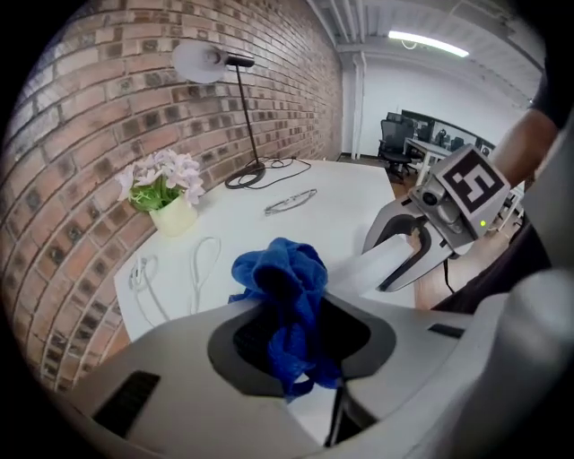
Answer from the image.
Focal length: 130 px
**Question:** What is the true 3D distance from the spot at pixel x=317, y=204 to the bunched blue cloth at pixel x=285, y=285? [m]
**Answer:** about 0.253 m

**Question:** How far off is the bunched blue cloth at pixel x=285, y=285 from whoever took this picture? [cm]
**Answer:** about 9.0 cm

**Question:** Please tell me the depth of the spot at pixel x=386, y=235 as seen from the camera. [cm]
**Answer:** about 16.3 cm

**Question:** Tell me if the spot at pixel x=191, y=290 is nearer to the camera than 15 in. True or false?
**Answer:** true

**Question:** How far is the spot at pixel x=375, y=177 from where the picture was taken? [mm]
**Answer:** about 427 mm

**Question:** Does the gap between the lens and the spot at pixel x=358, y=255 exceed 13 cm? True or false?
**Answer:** true

